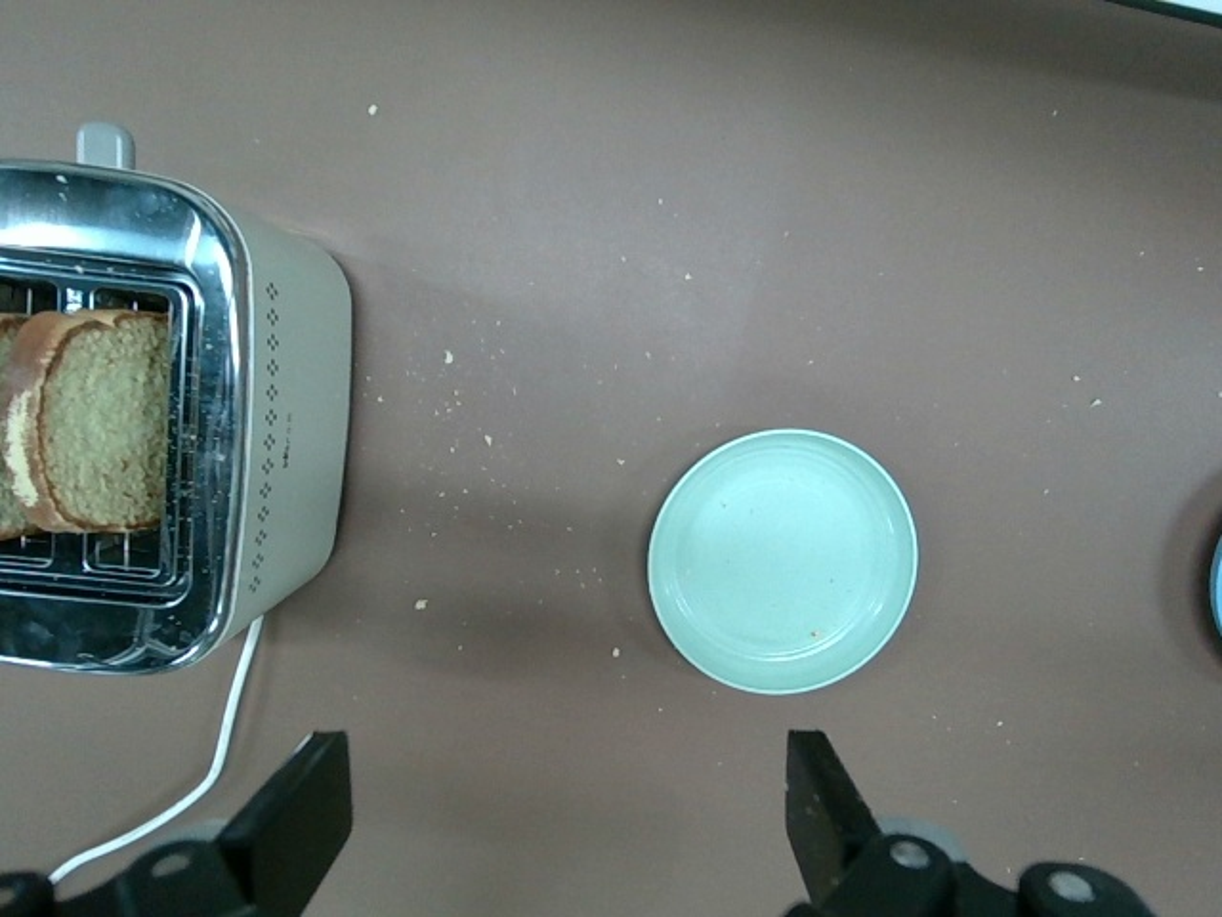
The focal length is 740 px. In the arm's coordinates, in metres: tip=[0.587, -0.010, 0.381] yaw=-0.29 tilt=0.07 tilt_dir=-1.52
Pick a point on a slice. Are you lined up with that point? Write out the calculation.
Slice: pixel (86, 373)
Spot straight below the gripper: (591, 472)
Offset right in the picture ≈ -0.220 m
Offset up in the picture ≈ 0.083 m
Picture right, in the arm's axes = (cos(yaw), sin(yaw)) = (cos(-0.29), sin(-0.29)) = (0.958, -0.286)
Picture up, in the arm's axes = (-sin(yaw), cos(yaw)) = (0.286, 0.958)
Move = offset right · picture right + offset up · picture up = -0.220 · (0.958, -0.286) + 0.083 · (0.286, 0.958) = (-0.187, 0.142) m
Target = tip + move = (0.587, -0.010) + (-0.187, 0.142) = (0.400, 0.132) m
Length of the move = √((-0.187)² + 0.142²) = 0.235 m
Lined up (within 0.02 m)? 0.235 ≥ 0.02, so no
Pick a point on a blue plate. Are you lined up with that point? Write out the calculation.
Blue plate: pixel (783, 545)
Spot straight below the gripper: (591, 472)
Offset right in the picture ≈ 0.141 m
Offset up in the picture ≈ -0.058 m
Picture right, in the arm's axes = (cos(yaw), sin(yaw)) = (cos(-0.29), sin(-0.29)) = (0.958, -0.286)
Picture up, in the arm's axes = (-sin(yaw), cos(yaw)) = (0.286, 0.958)
Move = offset right · picture right + offset up · picture up = 0.141 · (0.958, -0.286) + (-0.058) · (0.286, 0.958) = (0.118, -0.096) m
Target = tip + move = (0.587, -0.010) + (0.118, -0.096) = (0.705, -0.106) m
Length of the move = √(0.118² + (-0.096)²) = 0.152 m
Lined up (within 0.02 m)? 0.152 ≥ 0.02, so no
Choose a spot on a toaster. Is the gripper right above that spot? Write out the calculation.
Toaster: pixel (100, 234)
Spot straight below the gripper: (591, 472)
Offset right in the picture ≈ -0.223 m
Offset up in the picture ≈ 0.146 m
Picture right, in the arm's axes = (cos(yaw), sin(yaw)) = (cos(-0.29), sin(-0.29)) = (0.958, -0.286)
Picture up, in the arm's axes = (-sin(yaw), cos(yaw)) = (0.286, 0.958)
Move = offset right · picture right + offset up · picture up = -0.223 · (0.958, -0.286) + 0.146 · (0.286, 0.958) = (-0.172, 0.204) m
Target = tip + move = (0.587, -0.010) + (-0.172, 0.204) = (0.415, 0.194) m
Length of the move = √((-0.172)² + 0.204²) = 0.267 m
Lined up (within 0.02 m)? 0.267 ≥ 0.02, so no
